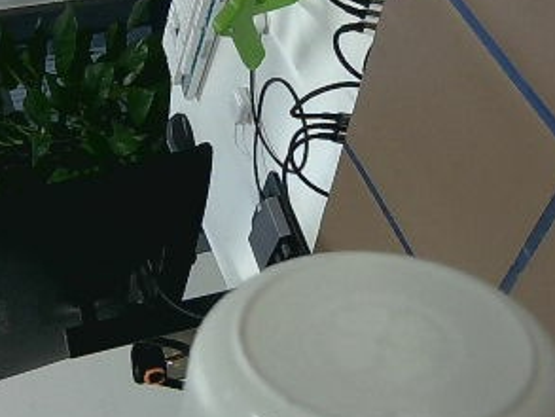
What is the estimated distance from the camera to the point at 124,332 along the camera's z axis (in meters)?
1.209

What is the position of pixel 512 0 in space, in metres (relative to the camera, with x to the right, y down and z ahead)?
(0.153, -0.135, 0.564)

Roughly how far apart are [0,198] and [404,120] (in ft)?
1.519

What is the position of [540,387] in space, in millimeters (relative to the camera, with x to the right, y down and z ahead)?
(36, 24, 121)

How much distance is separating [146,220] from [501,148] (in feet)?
1.938

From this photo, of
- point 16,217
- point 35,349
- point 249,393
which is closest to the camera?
point 249,393

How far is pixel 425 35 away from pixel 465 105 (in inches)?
2.69

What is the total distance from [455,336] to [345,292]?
17 millimetres

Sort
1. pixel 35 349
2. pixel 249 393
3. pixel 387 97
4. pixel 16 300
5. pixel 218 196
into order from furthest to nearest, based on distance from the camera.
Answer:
pixel 218 196, pixel 35 349, pixel 16 300, pixel 387 97, pixel 249 393

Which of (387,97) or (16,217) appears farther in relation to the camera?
(16,217)

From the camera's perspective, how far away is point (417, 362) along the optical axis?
0.118m

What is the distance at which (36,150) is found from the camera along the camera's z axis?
2.985 metres

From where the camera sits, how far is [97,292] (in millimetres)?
1200

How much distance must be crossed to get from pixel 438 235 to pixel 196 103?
2.934ft

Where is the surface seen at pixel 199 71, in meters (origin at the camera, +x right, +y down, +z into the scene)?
(-0.129, -0.228, 1.452)

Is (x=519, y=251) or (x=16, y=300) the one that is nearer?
(x=519, y=251)

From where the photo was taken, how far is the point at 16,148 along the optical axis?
303.4cm

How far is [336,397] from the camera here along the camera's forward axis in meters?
0.115

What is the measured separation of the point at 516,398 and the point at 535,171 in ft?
1.616

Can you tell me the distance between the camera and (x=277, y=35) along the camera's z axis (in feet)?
3.754

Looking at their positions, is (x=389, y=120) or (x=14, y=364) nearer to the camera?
(x=389, y=120)

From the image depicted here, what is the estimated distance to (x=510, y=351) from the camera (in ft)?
0.405

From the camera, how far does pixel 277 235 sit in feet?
4.072
